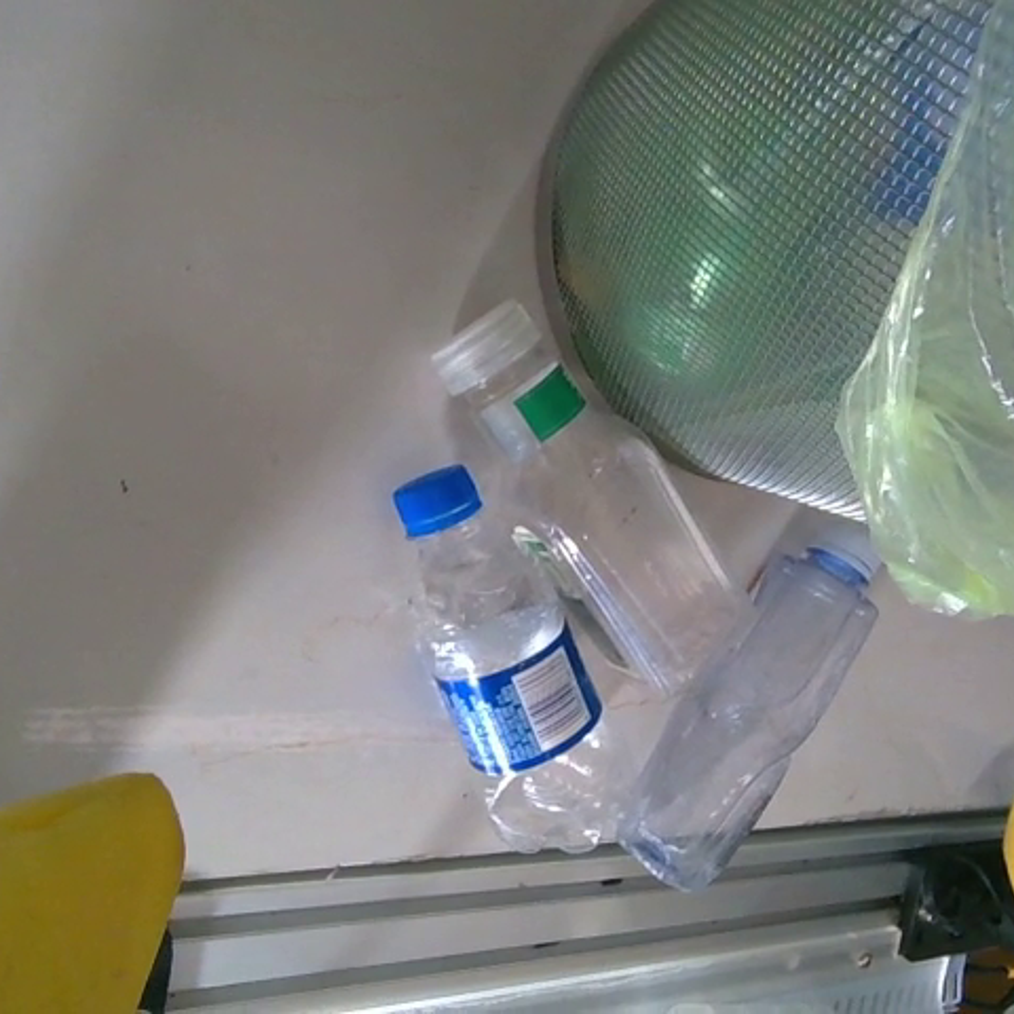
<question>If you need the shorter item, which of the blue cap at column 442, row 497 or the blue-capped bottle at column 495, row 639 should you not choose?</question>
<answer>The blue-capped bottle</answer>
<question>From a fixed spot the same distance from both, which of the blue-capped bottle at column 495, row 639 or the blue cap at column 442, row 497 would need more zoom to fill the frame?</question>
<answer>The blue cap</answer>
